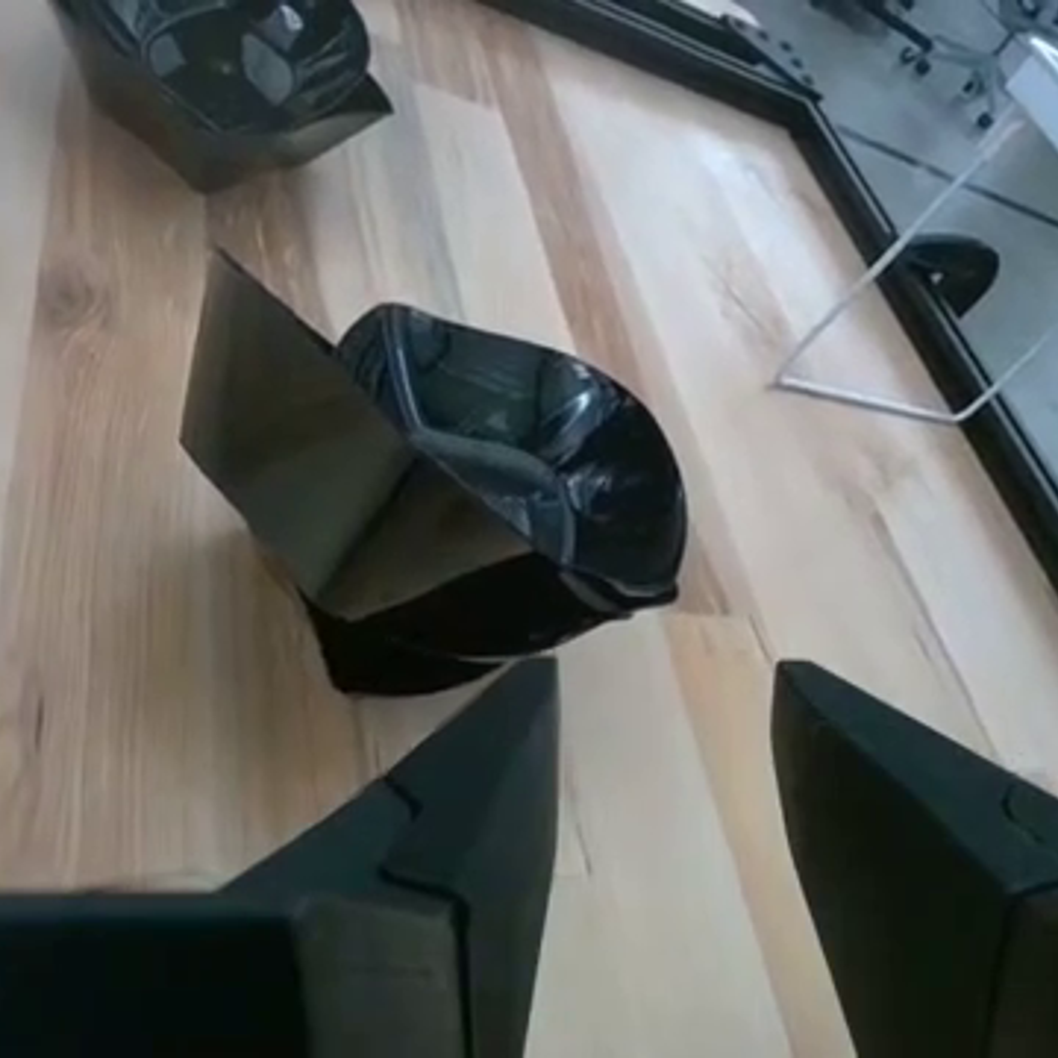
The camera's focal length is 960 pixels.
How wide should I open the fingers to get around the deep plate, in inches? Say it as you would aloud.
Four inches.
